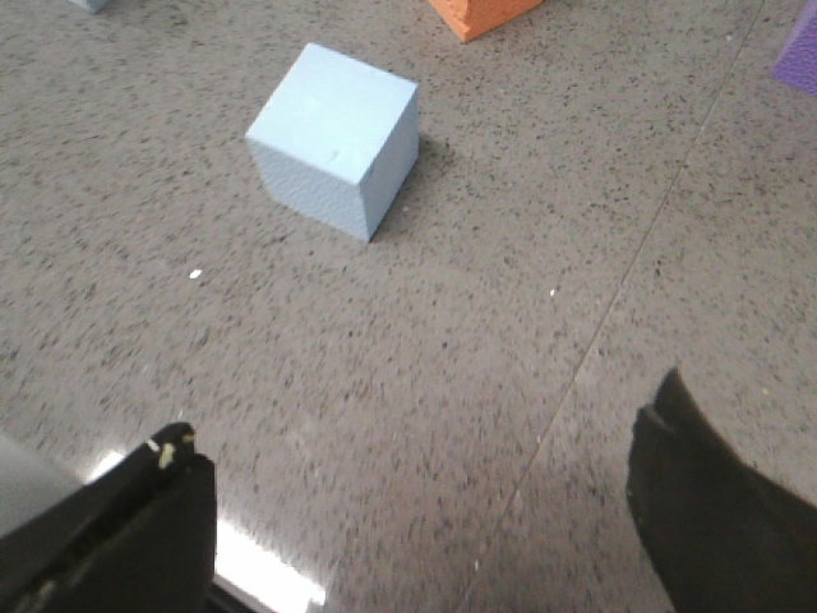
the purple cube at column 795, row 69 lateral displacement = 0.217 m to the right
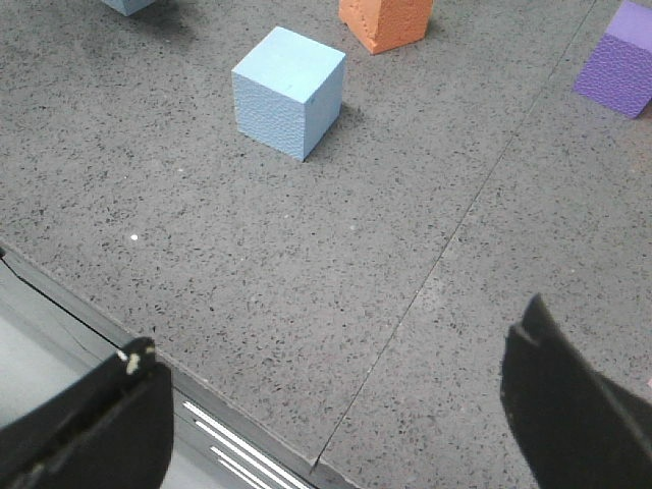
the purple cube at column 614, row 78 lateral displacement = 0.239 m to the right
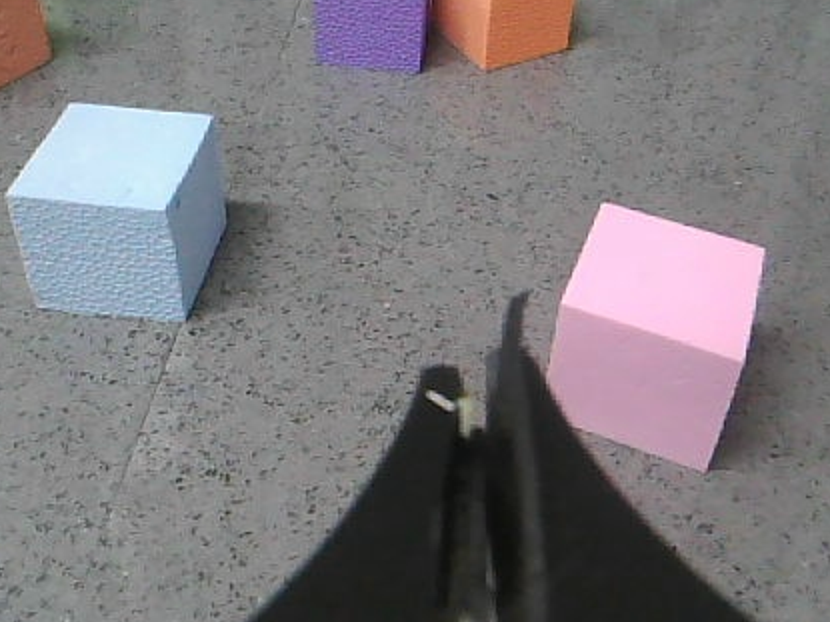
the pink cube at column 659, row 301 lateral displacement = 0.062 m to the right
